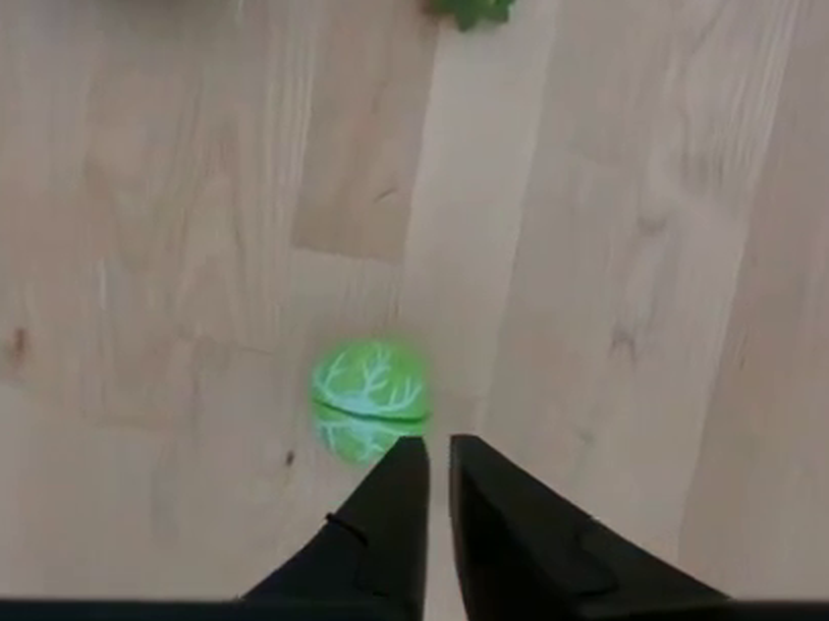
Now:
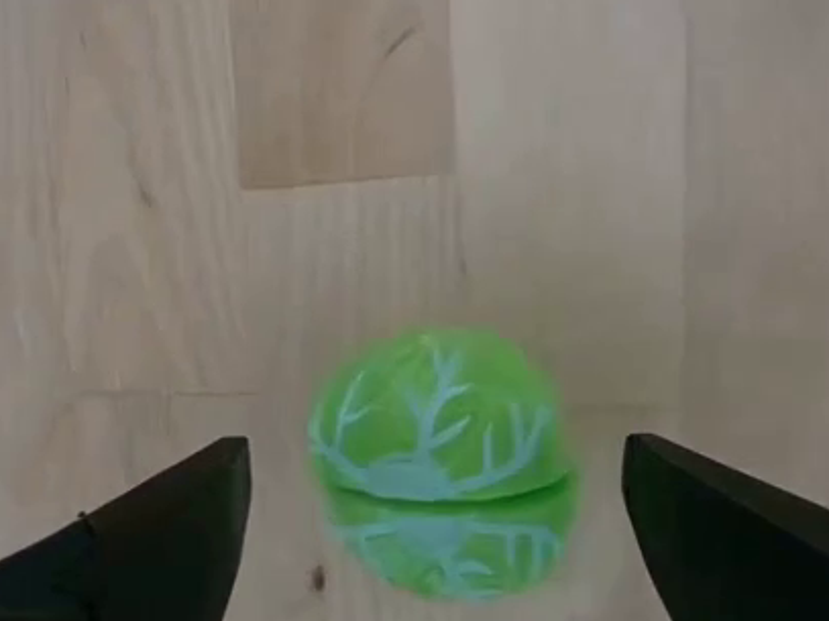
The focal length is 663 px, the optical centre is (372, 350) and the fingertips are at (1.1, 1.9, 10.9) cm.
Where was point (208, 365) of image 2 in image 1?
[254, 334]
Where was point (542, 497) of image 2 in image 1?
[414, 422]
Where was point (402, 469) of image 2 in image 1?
[355, 397]
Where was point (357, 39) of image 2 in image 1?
[364, 187]
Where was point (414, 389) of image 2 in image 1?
[366, 364]
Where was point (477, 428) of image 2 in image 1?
[391, 385]
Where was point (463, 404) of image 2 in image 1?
[386, 374]
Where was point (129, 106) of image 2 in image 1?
[239, 190]
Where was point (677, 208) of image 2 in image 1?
[502, 303]
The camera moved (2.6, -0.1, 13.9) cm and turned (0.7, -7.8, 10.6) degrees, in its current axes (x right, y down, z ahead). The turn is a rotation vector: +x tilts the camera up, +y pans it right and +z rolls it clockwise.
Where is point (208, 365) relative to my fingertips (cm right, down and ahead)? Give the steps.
In image 1: (254, 334)
Lens distortion: small
Corrected for the turn = (254, 334) rotated by (-0.7, 7.8, -10.6) degrees = (345, 356)
Shift in x = 345 − 208 = 137 px
Pixels from centre = 345 − 372 = -27 px
Depth = (focal length × move right − pixels from centre × move ahead) ÷ shift = (663 × 2.6 − (-27) × 13.9) ÷ 137 = (1723.8 − (-375.3)) ÷ 137 = 2099.1 ÷ 137 = 15.3 cm
Right of the camera = (x − centre x) × depth ÷ focal length = (208 − 372) × 15.3 ÷ 663 = -3.8 cm
Down from the camera = (y − centre y) × depth ÷ focal length = (365 − 350) × 15.3 ÷ 663 = 0.3 cm
Offset = (right, down, depth) − fingertips = (-3.8, 0.3, 15.3) − (1.1, 1.9, 10.9) = (-4.9, -1.6, 4.4) cm
Between the fingers? no
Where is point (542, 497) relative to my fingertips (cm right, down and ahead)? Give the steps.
In image 1: (414, 422)
Lens distortion: small
Corrected for the turn = (414, 422) rotated by (-0.7, 7.8, -10.6) degrees = (519, 414)
Shift in y = 414 − 497 = -83 px
Pixels from centre = 414 − 350 = 64 px
Depth = (focal length × move down − pixels from centre × move ahead) ÷ shift = (663 × (-0.1) − 64 × 13.9) ÷ (-83) = (-66.3 − 889.6) ÷ (-83) = -955.9 ÷ (-83) = 11.5 cm
Right of the camera = (x − centre x) × depth ÷ focal length = (542 − 372) × 11.5 ÷ 663 = 2.9 cm
Down from the camera = (y − centre y) × depth ÷ focal length = (497 − 350) × 11.5 ÷ 663 = 2.5 cm
Offset = (right, down, depth) − fingertips = (2.9, 2.5, 11.5) − (1.1, 1.9, 10.9) = (1.8, 0.6, 0.6) cm
Between the fingers? yes
